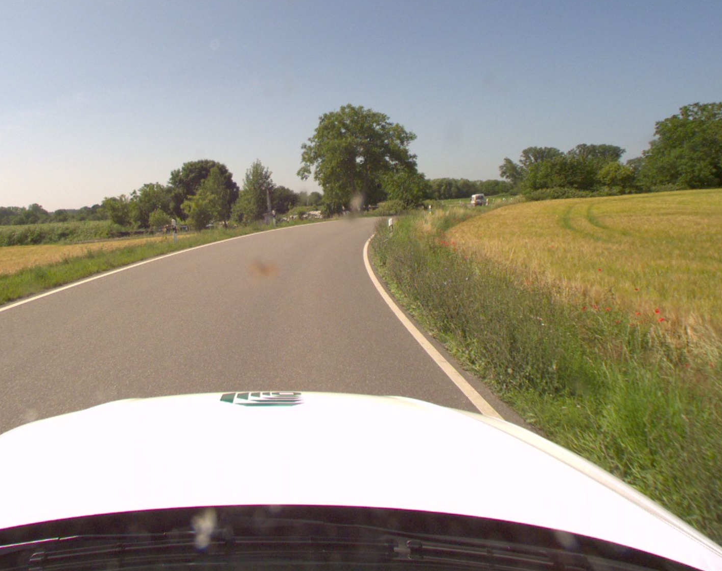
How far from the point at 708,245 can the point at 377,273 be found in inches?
522

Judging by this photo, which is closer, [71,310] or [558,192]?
[71,310]

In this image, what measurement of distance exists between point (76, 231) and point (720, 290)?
66.4 meters

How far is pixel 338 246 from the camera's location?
1801 cm

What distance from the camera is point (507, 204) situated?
61654 mm

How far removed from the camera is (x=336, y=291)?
29.3 feet

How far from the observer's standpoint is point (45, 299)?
23.8 feet

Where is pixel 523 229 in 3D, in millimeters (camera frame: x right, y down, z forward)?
(8311, -3098, 28724)

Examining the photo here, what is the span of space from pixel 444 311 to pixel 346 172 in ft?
155

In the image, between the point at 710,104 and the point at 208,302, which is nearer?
the point at 208,302

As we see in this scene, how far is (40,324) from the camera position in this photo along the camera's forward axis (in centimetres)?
583

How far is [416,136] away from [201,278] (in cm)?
4449

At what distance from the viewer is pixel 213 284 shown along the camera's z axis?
912 cm

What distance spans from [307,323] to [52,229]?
219 ft

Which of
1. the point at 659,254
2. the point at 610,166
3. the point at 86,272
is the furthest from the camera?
the point at 610,166

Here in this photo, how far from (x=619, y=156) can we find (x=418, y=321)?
280ft

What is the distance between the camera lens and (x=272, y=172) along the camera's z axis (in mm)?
39629

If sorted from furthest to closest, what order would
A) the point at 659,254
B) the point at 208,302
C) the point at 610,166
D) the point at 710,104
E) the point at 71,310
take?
the point at 710,104, the point at 610,166, the point at 659,254, the point at 208,302, the point at 71,310

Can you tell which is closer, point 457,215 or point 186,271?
point 186,271

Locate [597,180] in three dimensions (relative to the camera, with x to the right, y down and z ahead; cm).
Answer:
(3365, -1578, 8085)

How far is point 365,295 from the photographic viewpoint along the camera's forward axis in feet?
28.4

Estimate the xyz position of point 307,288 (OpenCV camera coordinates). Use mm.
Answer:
(-1022, 52, 9146)

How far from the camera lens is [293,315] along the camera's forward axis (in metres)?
6.96
